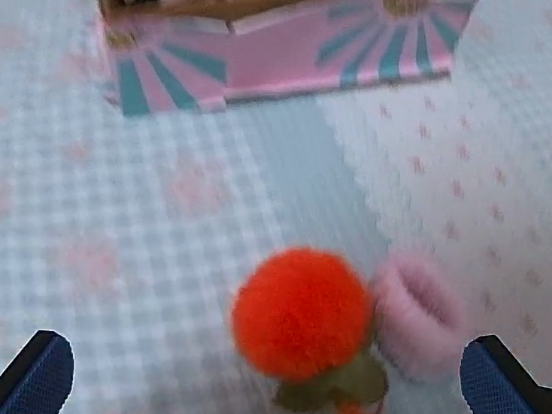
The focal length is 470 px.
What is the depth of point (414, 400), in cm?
26.9
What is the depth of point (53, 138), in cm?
35.7
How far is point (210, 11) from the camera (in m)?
0.299
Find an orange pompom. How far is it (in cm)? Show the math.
Position in the image: (304, 310)
Opposite edges: (252, 365), (350, 267)
Apparent size = √((350 − 252)² + (365 − 267)²) = 139 px
Physical size ≈ 8.1 cm
Distance = focal length × physical size ÷ apparent size = 470 × 8.1 ÷ 139 = 27.4 cm
